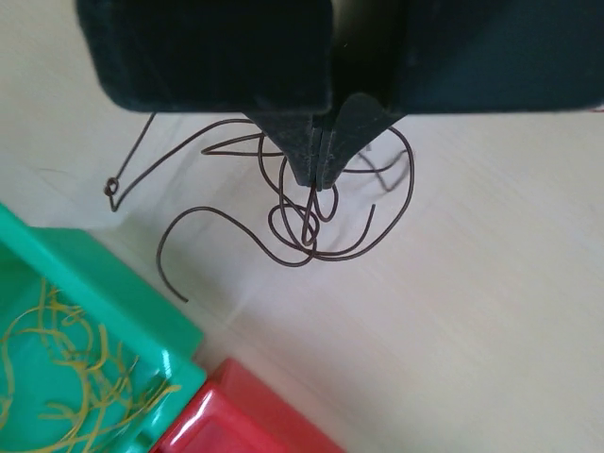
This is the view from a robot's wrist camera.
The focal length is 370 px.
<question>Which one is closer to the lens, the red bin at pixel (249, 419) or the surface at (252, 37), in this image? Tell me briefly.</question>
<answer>the surface at (252, 37)</answer>
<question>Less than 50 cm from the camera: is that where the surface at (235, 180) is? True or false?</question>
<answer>true</answer>
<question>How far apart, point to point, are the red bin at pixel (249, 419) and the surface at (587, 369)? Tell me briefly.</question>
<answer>roughly 23.6 cm</answer>
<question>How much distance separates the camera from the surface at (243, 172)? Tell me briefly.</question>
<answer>About 23.6 cm.</answer>
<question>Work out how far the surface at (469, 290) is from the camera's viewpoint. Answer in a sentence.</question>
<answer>It's roughly 24.4 cm from the lens.</answer>
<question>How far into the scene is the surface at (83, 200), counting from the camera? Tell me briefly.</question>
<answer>22.8 cm or so.</answer>
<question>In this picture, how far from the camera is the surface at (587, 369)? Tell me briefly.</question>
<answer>24.8 cm.</answer>
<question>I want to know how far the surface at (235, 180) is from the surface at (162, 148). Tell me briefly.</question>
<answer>roughly 5.1 cm</answer>
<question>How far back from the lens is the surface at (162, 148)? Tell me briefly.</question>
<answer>About 23.3 cm from the camera.</answer>
